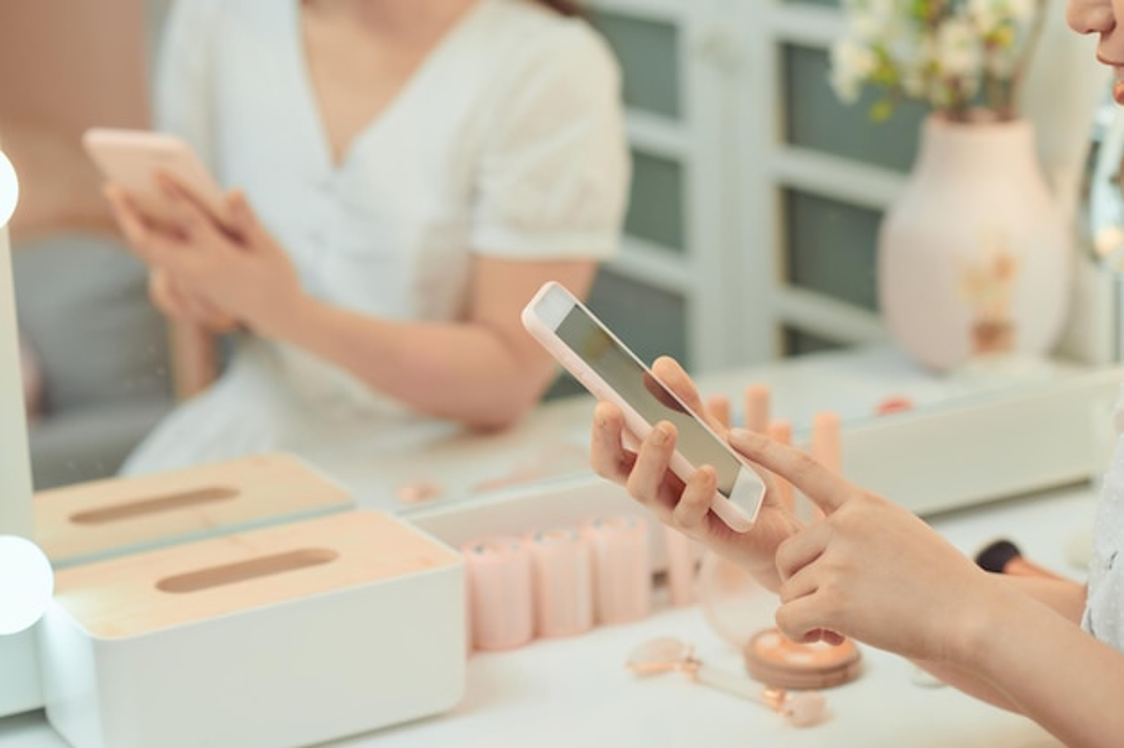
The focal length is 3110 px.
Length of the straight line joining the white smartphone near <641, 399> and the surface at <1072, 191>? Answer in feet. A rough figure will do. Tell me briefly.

That's roughly 2 ft.

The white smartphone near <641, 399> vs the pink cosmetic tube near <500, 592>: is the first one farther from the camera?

no

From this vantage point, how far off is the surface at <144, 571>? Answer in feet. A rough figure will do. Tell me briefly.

5 ft, roughly.

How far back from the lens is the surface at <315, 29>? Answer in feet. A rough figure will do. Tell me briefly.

6 ft.

